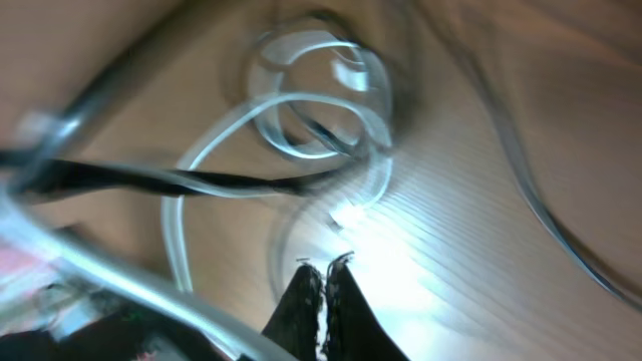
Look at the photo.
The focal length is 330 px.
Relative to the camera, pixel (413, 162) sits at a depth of 23.0 cm.
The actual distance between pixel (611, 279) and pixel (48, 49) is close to 63.8 cm.
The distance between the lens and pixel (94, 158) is 42.6 cm.
